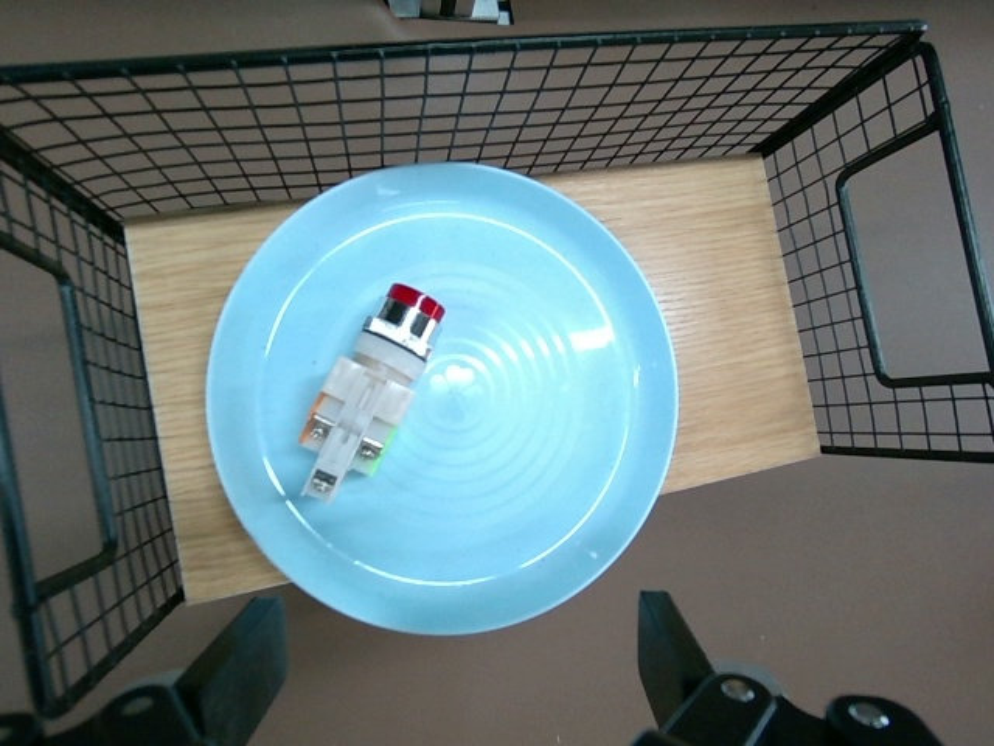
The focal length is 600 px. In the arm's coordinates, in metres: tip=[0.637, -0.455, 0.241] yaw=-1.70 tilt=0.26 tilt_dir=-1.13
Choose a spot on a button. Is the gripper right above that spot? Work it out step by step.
Button: pixel (373, 412)
Spot straight below the gripper: (434, 545)
Error right in the picture ≈ -0.024 m
Error up in the picture ≈ 0.053 m
Picture right, in the arm's axes = (cos(yaw), sin(yaw)) = (cos(-1.70), sin(-1.70)) = (-0.129, -0.992)
Picture up, in the arm's axes = (-sin(yaw), cos(yaw)) = (0.992, -0.129)
Move = error right · picture right + error up · picture up = -0.024 · (-0.129, -0.992) + 0.053 · (0.992, -0.129) = (0.056, 0.017) m
New position = tip + move = (0.637, -0.455) + (0.056, 0.017) = (0.693, -0.438) m
Length of the move = √(0.056² + 0.017²) = 0.059 m
Lined up (within 0.02 m)? 0.059 ≥ 0.02, so no
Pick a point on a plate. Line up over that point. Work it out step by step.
Plate: pixel (528, 465)
Spot straight below the gripper: (434, 545)
Error right in the picture ≈ 0.040 m
Error up in the picture ≈ 0.030 m
Picture right, in the arm's axes = (cos(yaw), sin(yaw)) = (cos(-1.70), sin(-1.70)) = (-0.129, -0.992)
Picture up, in the arm's axes = (-sin(yaw), cos(yaw)) = (0.992, -0.129)
Move = error right · picture right + error up · picture up = 0.040 · (-0.129, -0.992) + 0.030 · (0.992, -0.129) = (0.025, -0.044) m
New position = tip + move = (0.637, -0.455) + (0.025, -0.044) = (0.662, -0.499) m
Length of the move = √(0.025² + (-0.044)²) = 0.051 m
Already lined up (within 0.02 m)? 0.051 ≥ 0.02, so no
